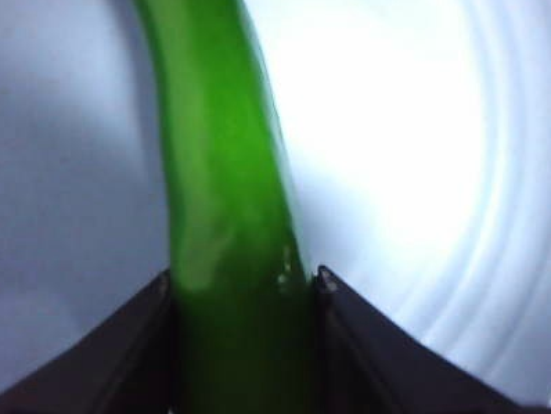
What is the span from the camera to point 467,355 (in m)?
0.211

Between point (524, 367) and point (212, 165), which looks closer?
point (212, 165)

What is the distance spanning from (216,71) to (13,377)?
0.105 metres

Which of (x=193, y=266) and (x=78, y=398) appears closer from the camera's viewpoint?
(x=78, y=398)

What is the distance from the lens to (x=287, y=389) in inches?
4.72

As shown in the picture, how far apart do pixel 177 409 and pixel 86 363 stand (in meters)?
0.039

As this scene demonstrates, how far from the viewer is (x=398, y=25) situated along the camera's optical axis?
194 millimetres

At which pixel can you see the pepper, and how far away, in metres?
[245,382], 0.119 metres

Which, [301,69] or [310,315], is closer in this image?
[310,315]

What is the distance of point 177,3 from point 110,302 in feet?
0.294

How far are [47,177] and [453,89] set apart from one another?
12.6 cm

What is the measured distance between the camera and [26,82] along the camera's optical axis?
180 millimetres

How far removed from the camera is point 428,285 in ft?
0.673

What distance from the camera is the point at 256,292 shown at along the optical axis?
0.399 feet

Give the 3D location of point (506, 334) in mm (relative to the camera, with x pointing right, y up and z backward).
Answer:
(74, -41, -212)

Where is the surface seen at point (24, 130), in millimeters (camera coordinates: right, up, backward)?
(-73, 22, -180)

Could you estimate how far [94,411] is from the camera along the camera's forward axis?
8.1 centimetres

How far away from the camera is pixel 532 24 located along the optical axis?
0.639ft
